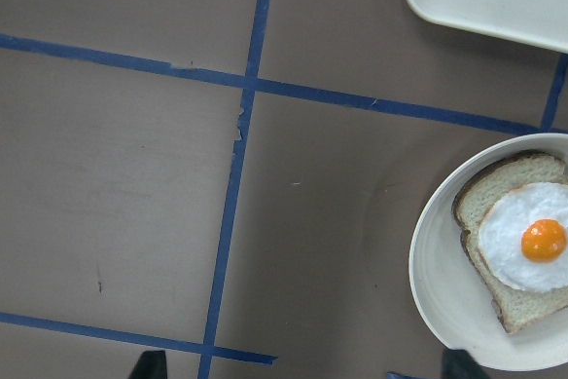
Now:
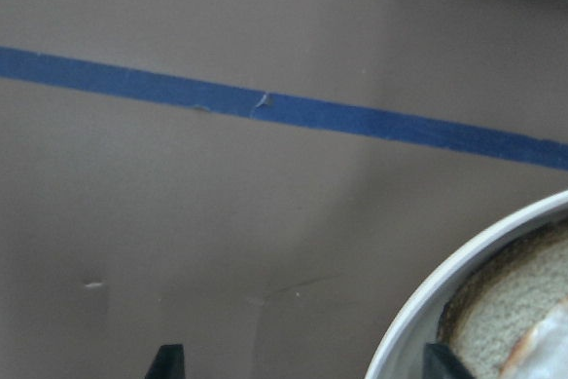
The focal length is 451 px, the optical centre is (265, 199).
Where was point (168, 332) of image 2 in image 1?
[326, 206]
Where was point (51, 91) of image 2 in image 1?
[285, 98]
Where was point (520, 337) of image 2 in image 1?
[488, 208]
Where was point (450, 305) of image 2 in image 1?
[457, 195]
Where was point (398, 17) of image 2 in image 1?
[436, 65]
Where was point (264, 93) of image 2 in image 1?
[375, 99]
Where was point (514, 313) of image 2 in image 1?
[486, 197]
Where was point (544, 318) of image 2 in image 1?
[499, 199]
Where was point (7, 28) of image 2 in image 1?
[270, 72]
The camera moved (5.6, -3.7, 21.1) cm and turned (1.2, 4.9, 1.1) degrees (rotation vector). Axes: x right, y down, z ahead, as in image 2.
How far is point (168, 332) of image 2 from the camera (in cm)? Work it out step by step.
Same point in image 1: (326, 206)
Lens distortion: small
With the camera's turn undone = (326, 206) rotated by (-1.2, -4.9, -1.1) degrees = (287, 215)
Disparity in x = 287 - 168 = 119 px
Pixels from centre = 287 - 265 = 22 px
Depth = (focal length * move right - pixels from centre * move ahead) / disparity = (451 * 5.6 - 22 * 21.1) / 119 = (2525.6 - 464.2) / 119 = 2061.4 / 119 = 17.3 cm
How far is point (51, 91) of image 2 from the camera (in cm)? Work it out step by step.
Same point in image 1: (285, 98)
Lens distortion: small
With the camera's turn undone = (285, 98) rotated by (-1.2, -4.9, -1.1) degrees = (245, 108)
Disparity in x = 245 - 51 = 194 px
Pixels from centre = 245 - 265 = -20 px
Depth = (focal length * move right - pixels from centre * move ahead) / disparity = (451 * 5.6 - (-20) * 21.1) / 194 = (2525.6 - (-422)) / 194 = 2947.6 / 194 = 15.2 cm
